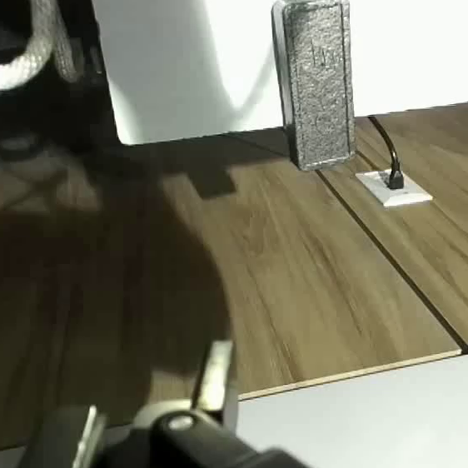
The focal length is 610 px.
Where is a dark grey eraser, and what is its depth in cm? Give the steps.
Location: (313, 37)
Edge pixels: (279, 85), (351, 82)
Span in pixels = sqrt((351 - 279)^2 + (85 - 82)^2) = 72 px
Physical span: about 5.6 cm
Distance = focal length * physical span / span in pixels = 610 * 5.6 / 72 = 47.4 cm
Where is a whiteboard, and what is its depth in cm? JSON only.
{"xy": [186, 46], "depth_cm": 43.9}
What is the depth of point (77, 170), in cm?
119.5
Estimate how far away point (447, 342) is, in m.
0.683
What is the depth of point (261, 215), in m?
0.986
